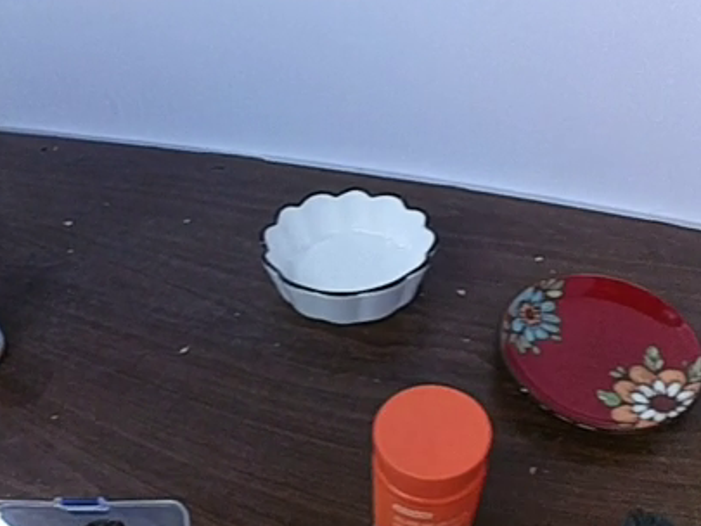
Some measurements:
In camera coordinates, the point at x=608, y=499 has a depth of 318 mm.
The range from the camera to the point at x=582, y=416 is 351 mm.
Measured from the camera, the point at x=353, y=137 is 643 mm away.
Along the camera's viewing axis, the point at x=530, y=452 is 351 mm out.
Looking at the point at x=314, y=144 and the point at x=428, y=243, the camera sits closer to the point at x=428, y=243.
As the crow flies, the point at x=582, y=416 to the point at x=353, y=137 is 404 mm.
